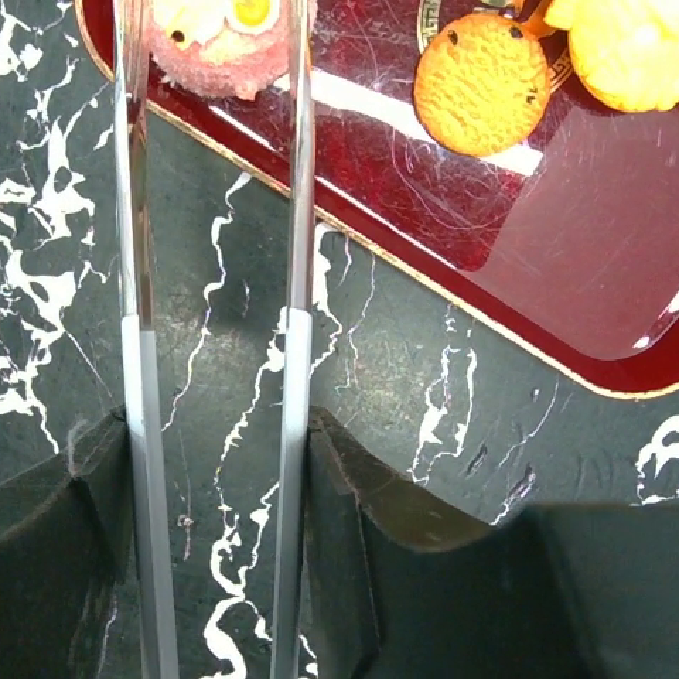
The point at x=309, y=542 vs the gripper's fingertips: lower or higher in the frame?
lower
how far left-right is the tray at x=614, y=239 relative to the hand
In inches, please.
right: 5.3
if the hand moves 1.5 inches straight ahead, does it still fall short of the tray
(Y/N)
Y
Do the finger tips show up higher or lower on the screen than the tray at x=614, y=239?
lower
